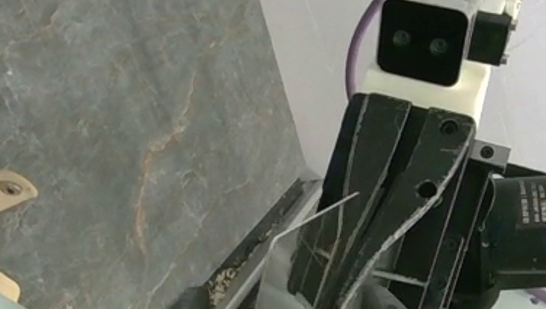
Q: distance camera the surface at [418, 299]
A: 26.8 cm.
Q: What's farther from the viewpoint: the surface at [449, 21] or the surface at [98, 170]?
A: The surface at [98, 170].
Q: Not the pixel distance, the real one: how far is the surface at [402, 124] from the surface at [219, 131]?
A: 30.7 cm.
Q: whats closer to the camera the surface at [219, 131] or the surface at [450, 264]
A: The surface at [450, 264].
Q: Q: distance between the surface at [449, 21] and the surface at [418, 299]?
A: 12.5 cm.
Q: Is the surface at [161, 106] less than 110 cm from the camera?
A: Yes.
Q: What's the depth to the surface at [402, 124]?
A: 28.0 cm.
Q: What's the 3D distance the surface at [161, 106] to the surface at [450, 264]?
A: 28.3 cm.
